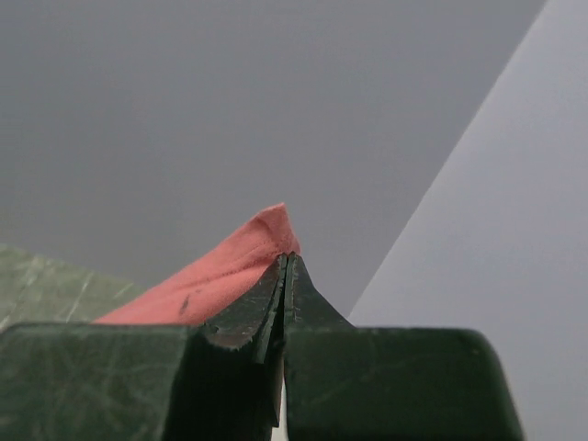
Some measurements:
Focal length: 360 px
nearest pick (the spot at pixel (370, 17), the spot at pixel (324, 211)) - The spot at pixel (370, 17)
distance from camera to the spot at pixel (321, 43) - 58 cm
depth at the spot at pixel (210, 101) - 63 cm
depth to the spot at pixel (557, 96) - 46 cm
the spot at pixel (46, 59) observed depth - 60 cm
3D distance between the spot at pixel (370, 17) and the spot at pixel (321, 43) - 8 cm
